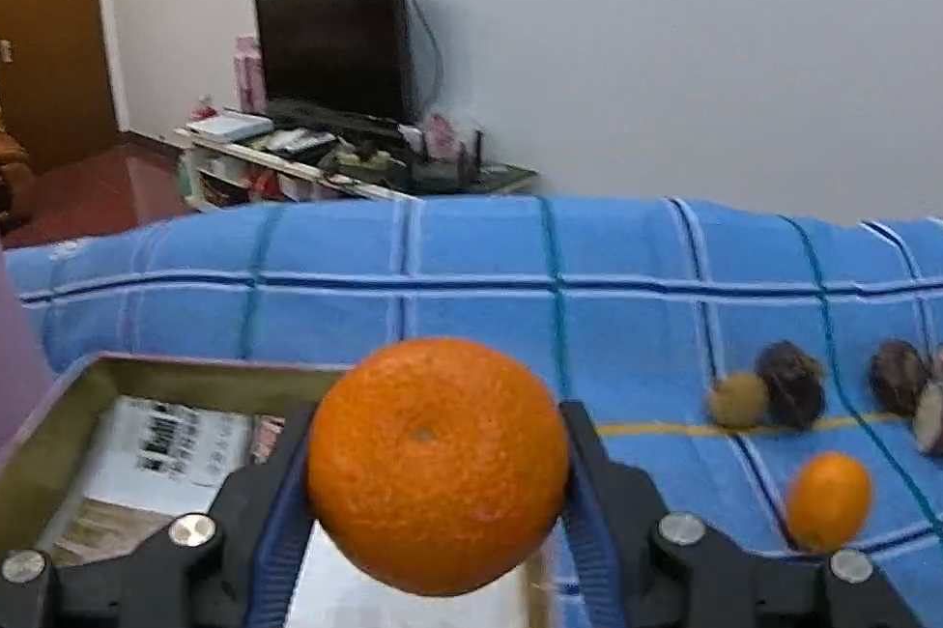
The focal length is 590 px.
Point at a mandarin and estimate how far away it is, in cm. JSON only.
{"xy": [441, 463], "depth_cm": 8.7}
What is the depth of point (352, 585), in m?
0.187
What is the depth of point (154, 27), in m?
3.033
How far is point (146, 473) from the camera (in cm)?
22.7
